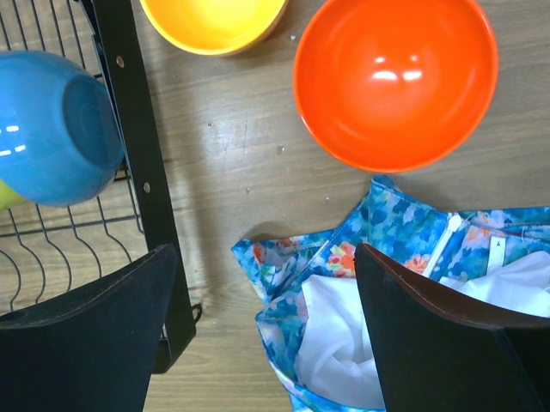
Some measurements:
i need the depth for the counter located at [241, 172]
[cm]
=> I'd estimate 30.3 cm.
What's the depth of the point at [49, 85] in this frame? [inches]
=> Depth: 8.5 in.
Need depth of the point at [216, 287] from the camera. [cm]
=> Roughly 33.1 cm.
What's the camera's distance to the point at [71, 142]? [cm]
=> I'd say 22.3 cm.
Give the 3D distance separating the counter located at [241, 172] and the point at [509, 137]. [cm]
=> That's roughly 21.6 cm.
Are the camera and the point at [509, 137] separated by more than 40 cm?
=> No
